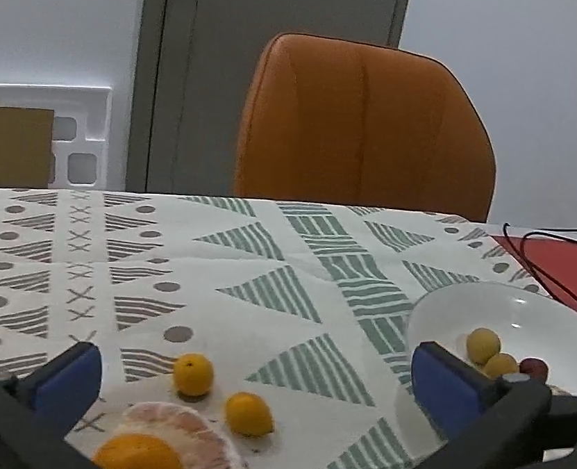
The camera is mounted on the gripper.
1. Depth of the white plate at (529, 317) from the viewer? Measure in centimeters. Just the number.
38.9
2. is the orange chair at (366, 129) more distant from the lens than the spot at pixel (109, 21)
no
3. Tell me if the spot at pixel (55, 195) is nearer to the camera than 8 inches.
no
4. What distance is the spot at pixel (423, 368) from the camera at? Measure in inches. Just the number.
5.2
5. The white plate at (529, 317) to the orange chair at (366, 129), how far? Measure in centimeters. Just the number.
51.8
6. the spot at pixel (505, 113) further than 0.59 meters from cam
yes
